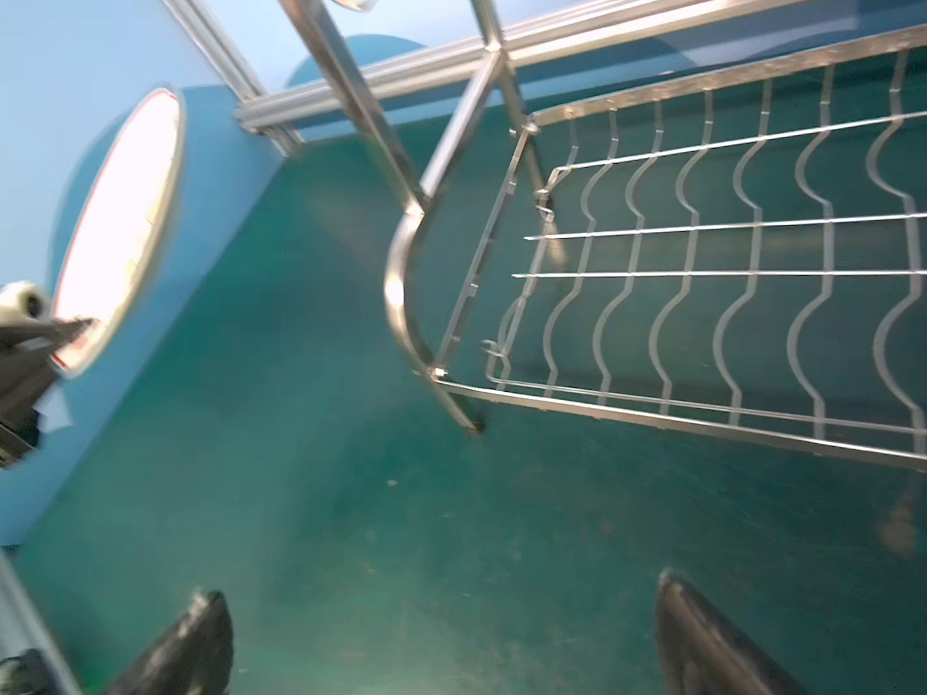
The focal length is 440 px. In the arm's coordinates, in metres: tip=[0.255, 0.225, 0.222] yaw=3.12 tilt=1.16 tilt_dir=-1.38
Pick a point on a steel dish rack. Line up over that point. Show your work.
Steel dish rack: pixel (875, 305)
Going straight down, the gripper lands at: (593, 670)
Error right in the image ≈ 0.205 m
Error up in the image ≈ 0.164 m
Image right, in the arm's axes = (cos(yaw), sin(yaw)) = (cos(3.12), sin(3.12)) = (-1.000, 0.022)
Image up, in the arm's axes = (-sin(yaw), cos(yaw)) = (-0.022, -1.000)
Move = error right × image right + error up × image up = 0.205 × (-1.000, 0.022) + 0.164 × (-0.022, -1.000) = (-0.209, -0.159) m
Target = tip + move = (0.255, 0.225) + (-0.209, -0.159) = (0.046, 0.066) m
Distance to move = √((-0.209)² + (-0.159)²) = 0.263 m
Lined up before the move (within 0.02 m)? 0.263 ≥ 0.02, so no
